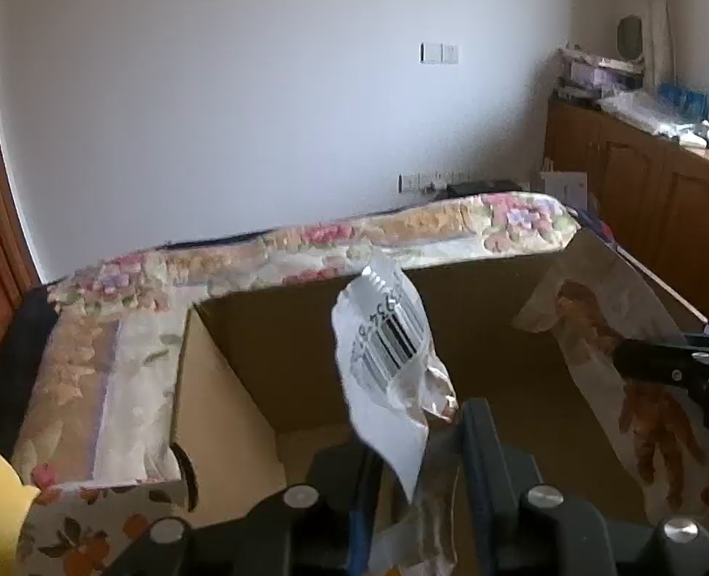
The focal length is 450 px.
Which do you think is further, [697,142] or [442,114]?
[442,114]

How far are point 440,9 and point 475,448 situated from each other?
195.0cm

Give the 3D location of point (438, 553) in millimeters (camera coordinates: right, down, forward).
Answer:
(21, 75, 108)

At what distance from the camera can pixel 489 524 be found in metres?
0.070

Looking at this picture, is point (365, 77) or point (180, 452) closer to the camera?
point (180, 452)

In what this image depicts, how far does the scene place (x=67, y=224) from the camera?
1.705 meters

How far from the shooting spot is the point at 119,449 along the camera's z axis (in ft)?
1.871

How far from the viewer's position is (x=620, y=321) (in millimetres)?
189

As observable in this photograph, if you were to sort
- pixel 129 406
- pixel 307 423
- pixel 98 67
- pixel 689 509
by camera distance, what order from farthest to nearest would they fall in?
1. pixel 98 67
2. pixel 129 406
3. pixel 307 423
4. pixel 689 509

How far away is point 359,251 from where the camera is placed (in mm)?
1086

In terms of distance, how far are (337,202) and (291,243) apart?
904 mm

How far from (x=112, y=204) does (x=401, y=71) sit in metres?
1.359

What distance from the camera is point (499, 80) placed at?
1.807m

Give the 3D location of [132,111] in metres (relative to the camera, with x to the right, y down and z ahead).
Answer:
(-0.926, -0.705, 1.549)

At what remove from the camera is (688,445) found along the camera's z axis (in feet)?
0.491

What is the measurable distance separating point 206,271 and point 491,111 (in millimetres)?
1515

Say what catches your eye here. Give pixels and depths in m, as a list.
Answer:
- barcode [386,345]: 0.098 m
- open cardboard box [241,382]: 0.292 m

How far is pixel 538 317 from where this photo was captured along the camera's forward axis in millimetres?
229
